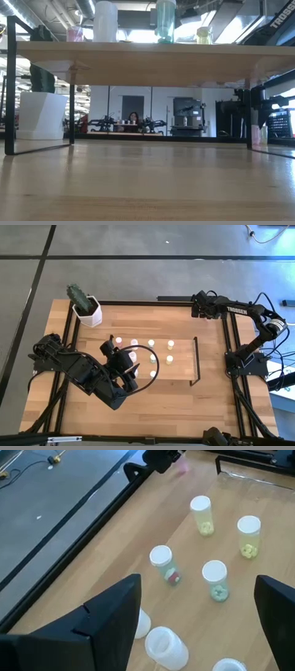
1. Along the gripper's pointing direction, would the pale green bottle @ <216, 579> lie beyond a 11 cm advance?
yes
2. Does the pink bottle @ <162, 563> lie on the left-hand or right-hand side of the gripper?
left
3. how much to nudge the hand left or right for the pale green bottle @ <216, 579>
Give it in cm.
3.2 cm right
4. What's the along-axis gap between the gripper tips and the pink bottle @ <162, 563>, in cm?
roughly 17.6 cm
